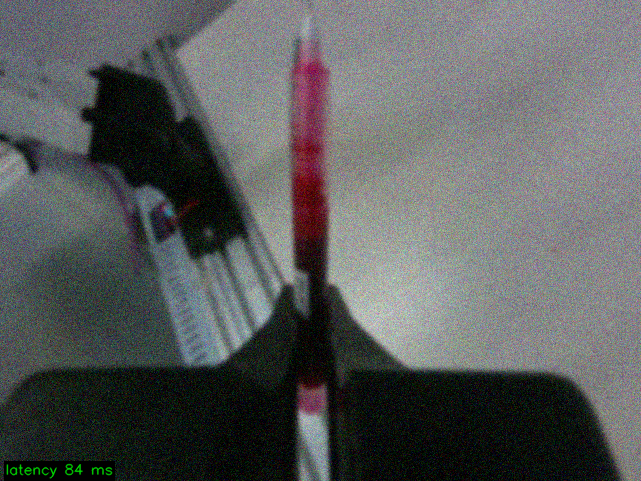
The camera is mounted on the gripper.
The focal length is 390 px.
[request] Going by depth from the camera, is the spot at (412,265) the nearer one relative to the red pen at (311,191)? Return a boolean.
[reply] False
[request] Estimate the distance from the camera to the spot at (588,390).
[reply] Seen from the camera, the spot at (588,390) lies at a depth of 26.2 cm.
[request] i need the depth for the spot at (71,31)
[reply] In this image, the depth of the spot at (71,31) is roughly 56.2 cm.
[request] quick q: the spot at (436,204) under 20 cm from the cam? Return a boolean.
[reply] False
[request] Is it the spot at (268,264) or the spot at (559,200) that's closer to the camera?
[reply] Looking at the spot at (268,264) and the spot at (559,200), the camera sits closer to the spot at (559,200).
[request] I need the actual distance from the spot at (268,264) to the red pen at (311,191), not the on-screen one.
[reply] The real-world distance between the spot at (268,264) and the red pen at (311,191) is approximately 30.6 cm.
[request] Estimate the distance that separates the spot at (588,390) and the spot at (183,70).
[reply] Straight-line distance, the spot at (588,390) to the spot at (183,70): 59.9 cm.
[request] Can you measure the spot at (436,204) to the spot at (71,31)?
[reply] In the real scene, the spot at (436,204) and the spot at (71,31) are separated by 57.9 cm, point to point.
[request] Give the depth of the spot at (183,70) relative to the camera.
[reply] In camera coordinates, the spot at (183,70) has a depth of 56.6 cm.
